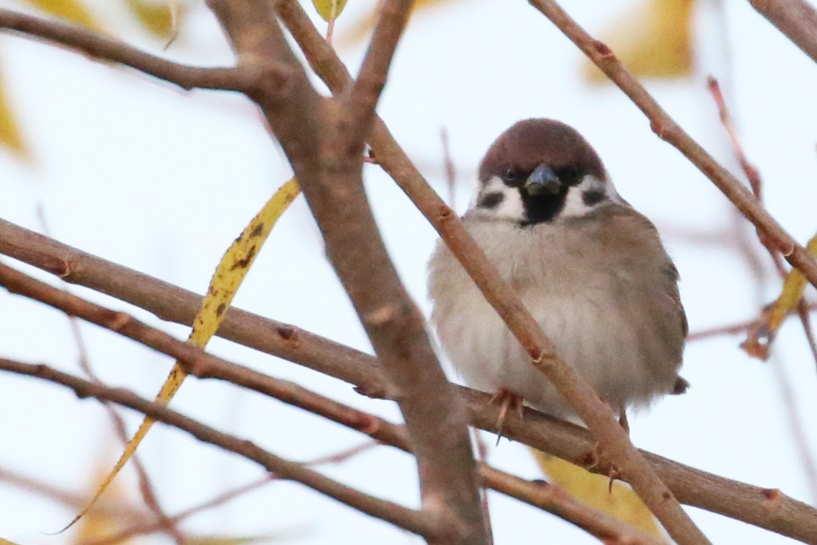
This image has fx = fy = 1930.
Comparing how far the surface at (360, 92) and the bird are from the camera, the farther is the bird.
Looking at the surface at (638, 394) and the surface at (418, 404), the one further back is the surface at (638, 394).
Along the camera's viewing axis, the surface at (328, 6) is twenty-seven centimetres out.
